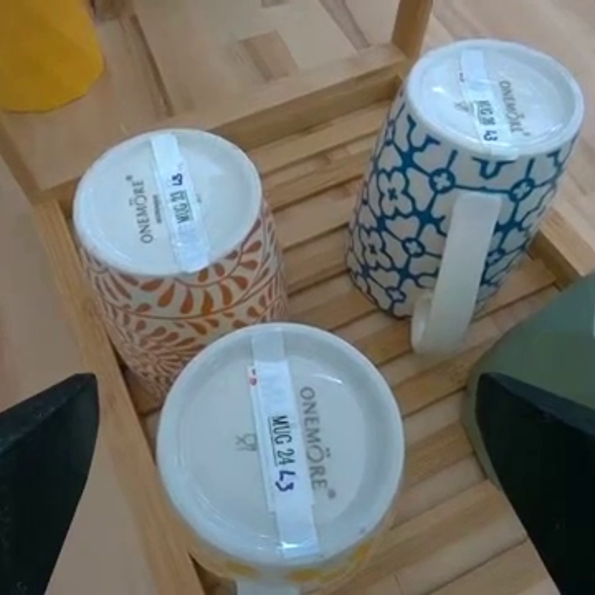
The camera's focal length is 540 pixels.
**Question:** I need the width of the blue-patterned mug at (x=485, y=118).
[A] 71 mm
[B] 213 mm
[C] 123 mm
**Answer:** A

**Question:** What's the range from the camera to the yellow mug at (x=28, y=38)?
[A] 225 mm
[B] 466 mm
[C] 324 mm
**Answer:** C

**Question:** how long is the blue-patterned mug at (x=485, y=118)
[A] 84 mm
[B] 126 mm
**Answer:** B

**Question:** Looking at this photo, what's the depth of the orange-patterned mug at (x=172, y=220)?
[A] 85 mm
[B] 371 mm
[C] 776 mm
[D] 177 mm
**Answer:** D

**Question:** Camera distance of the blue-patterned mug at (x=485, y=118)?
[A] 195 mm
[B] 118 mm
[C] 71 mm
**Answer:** A

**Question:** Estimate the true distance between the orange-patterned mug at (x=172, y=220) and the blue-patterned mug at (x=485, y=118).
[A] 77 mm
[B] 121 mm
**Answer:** B

